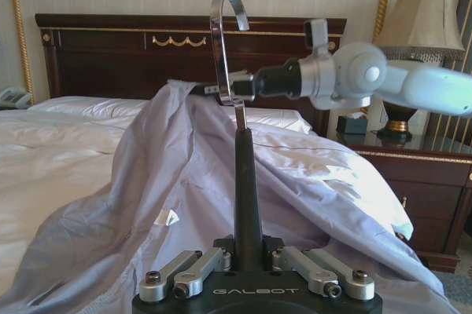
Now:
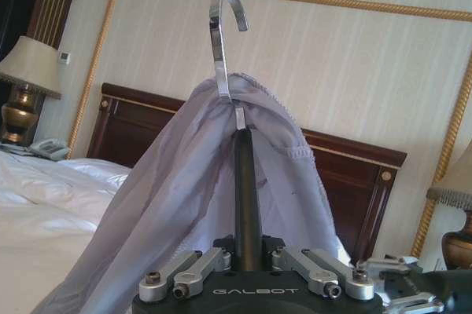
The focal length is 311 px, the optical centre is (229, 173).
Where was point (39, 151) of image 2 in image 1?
[3, 104]
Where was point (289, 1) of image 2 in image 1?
out of view
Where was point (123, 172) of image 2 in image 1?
[92, 103]
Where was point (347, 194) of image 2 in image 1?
hidden
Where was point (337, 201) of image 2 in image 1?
hidden
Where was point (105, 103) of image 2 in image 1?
[46, 36]
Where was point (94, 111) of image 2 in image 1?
[38, 48]
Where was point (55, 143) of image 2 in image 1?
[14, 91]
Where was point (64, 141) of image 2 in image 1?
[22, 87]
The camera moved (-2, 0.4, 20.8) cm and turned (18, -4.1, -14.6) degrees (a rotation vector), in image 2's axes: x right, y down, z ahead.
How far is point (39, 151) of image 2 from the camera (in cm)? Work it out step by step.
In image 1: (3, 104)
Lens distortion: small
With the camera's turn undone = (3, 104) rotated by (-18, 4.1, 14.6) degrees = (54, 156)
Disparity in x = 54 - 39 = 15 px
Pixels from centre = 54 - 229 = -175 px
Depth = (focal length · move right - pixels from centre · move ahead) / disparity = (311 · (-2) - (-175) · 20.8) / 15 = (-622 - (-3640)) / 15 = 3018 / 15 = 201.2 cm
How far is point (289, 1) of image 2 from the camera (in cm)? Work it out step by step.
In image 1: out of view, so can't triangulate
Depth ≈ 189.6 cm
